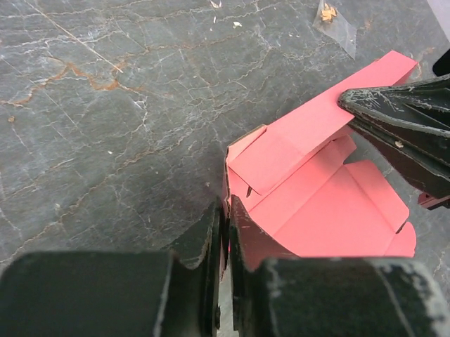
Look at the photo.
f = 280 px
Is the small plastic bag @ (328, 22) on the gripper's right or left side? right
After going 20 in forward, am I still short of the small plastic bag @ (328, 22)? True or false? false
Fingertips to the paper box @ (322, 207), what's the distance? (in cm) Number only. 10.7
